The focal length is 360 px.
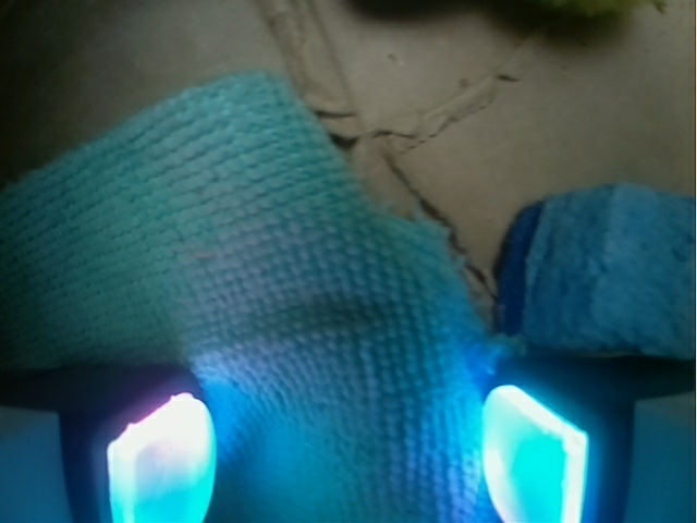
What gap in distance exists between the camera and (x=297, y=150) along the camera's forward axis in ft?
0.218

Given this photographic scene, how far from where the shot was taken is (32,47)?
0.208 feet

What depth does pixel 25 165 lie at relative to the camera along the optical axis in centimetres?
6.6

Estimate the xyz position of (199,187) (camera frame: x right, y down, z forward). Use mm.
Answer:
(-25, -15, 67)

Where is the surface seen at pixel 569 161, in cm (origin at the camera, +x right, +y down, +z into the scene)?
(4.7, -2.1, 6.8)

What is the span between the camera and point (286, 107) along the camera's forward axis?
0.066 metres

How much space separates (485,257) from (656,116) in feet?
0.156

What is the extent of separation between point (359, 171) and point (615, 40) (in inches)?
2.36

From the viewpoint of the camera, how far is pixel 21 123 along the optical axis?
65 millimetres

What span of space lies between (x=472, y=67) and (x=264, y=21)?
0.131 feet

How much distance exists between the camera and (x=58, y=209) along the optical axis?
67mm

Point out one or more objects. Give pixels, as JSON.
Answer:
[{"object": "blue cloth", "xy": [251, 294]}, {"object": "thick bright-blue sponge block", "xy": [610, 272]}]

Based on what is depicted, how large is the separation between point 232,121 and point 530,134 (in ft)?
0.188

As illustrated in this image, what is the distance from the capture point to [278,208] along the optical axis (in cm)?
6.7

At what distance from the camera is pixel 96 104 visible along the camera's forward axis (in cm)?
6.5
